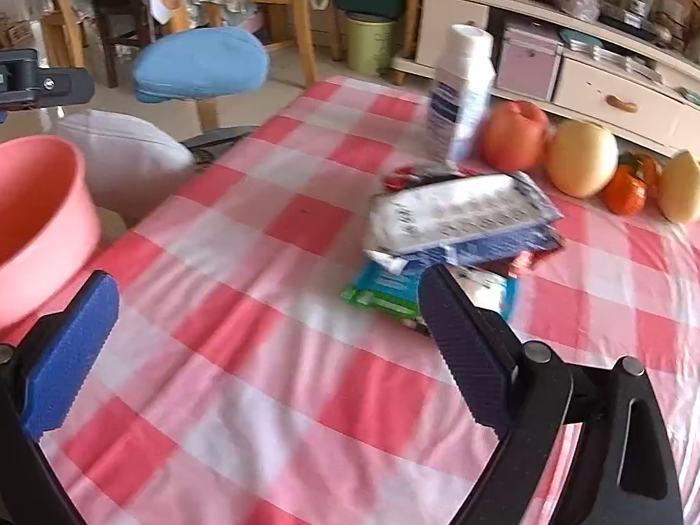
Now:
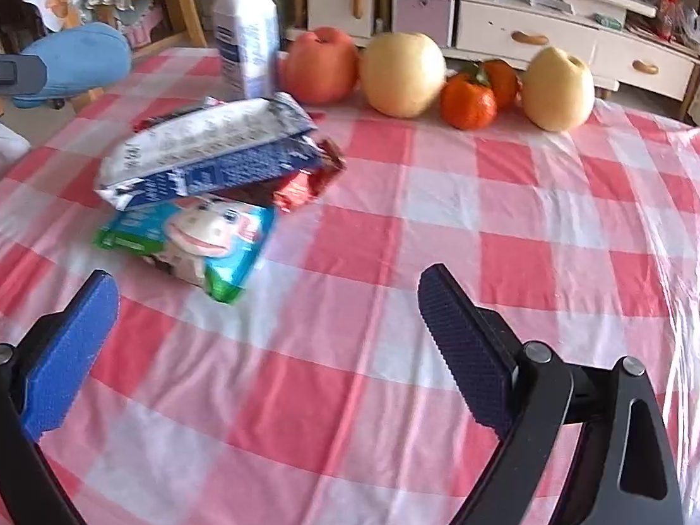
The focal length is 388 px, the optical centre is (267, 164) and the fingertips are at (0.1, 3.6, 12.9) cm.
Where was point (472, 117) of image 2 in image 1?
[628, 205]
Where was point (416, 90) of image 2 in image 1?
[595, 178]
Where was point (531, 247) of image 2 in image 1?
[664, 324]
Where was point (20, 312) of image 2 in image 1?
[248, 368]
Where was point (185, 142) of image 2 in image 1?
[453, 211]
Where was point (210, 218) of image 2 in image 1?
[475, 288]
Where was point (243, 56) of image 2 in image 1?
[460, 117]
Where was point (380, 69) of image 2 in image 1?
[569, 153]
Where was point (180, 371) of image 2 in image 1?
[444, 427]
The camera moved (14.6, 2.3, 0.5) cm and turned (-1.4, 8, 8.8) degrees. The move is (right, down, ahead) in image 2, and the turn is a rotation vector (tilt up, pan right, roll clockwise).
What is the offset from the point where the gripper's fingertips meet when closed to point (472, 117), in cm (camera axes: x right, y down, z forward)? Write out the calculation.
Same point in image 1: (628, 205)
Lens distortion: too large to triangulate
Depth by eye: about 30.0 cm
Right of the camera: about 17.7 cm
Down from the camera: about -4.1 cm
Offset = (right, down, depth) - fingertips = (17.7, -4.1, 30.0) - (0.1, 3.6, 12.9) = (17.6, -7.7, 17.1) cm
If I closed now, would that point be between the fingertips? no
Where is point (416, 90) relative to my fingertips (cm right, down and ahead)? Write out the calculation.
Same point in image 1: (595, 178)
Lens distortion: too large to triangulate
Depth by eye: about 30.7 cm
Right of the camera: about 12.6 cm
Down from the camera: about -6.3 cm
Offset = (right, down, depth) - fingertips = (12.6, -6.3, 30.7) - (0.1, 3.6, 12.9) = (12.5, -9.9, 17.8) cm
If I closed now, would that point be between the fingertips? no
